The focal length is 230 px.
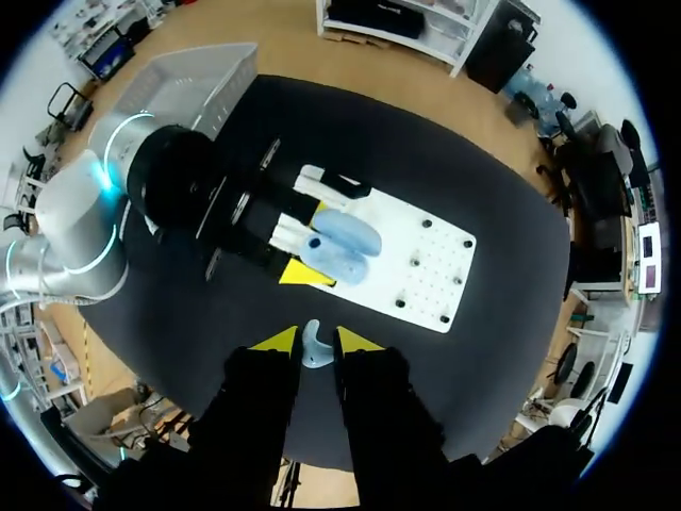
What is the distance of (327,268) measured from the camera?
0.500 ft

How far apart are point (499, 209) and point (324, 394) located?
0.437 meters

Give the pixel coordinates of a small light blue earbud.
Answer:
[312, 347]

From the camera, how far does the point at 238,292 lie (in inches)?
11.97

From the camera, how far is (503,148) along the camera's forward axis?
1.107 meters

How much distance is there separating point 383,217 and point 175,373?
0.441 meters

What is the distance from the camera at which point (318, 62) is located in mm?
1174

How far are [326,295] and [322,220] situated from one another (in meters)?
0.180

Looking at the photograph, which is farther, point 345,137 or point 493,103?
point 493,103

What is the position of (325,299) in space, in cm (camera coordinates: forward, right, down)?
(30.4, -0.2, 7.0)

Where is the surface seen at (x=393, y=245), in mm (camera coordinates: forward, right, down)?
(306, 94, -4)

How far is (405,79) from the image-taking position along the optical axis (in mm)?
1158

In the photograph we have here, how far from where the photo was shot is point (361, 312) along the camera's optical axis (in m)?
0.303

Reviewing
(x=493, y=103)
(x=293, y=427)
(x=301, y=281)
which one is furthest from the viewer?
(x=493, y=103)

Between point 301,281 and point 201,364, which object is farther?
point 201,364

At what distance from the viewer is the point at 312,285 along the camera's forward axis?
12.03 inches

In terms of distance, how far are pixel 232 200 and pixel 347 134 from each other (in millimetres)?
242

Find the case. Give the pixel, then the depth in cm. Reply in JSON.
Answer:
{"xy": [337, 244], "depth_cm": 15.0}

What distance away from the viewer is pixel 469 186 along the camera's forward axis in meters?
0.322
